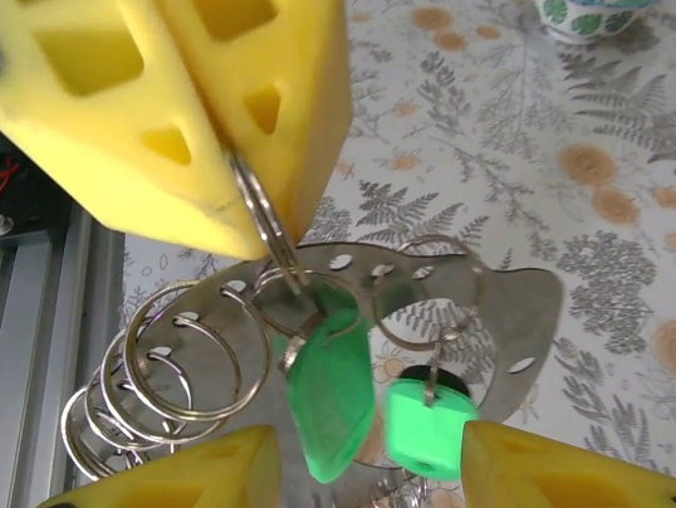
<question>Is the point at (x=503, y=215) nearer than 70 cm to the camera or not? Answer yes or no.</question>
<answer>yes</answer>
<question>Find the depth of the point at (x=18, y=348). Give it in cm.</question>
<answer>approx. 28.1 cm</answer>
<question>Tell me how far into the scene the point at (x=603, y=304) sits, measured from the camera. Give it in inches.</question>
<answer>approx. 10.9 in</answer>
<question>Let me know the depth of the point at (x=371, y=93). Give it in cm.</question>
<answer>approx. 39.8 cm</answer>
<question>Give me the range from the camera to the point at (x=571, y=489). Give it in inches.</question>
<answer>approx. 2.7 in</answer>
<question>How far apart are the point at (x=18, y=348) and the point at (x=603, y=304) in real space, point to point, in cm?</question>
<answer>approx. 33.4 cm</answer>
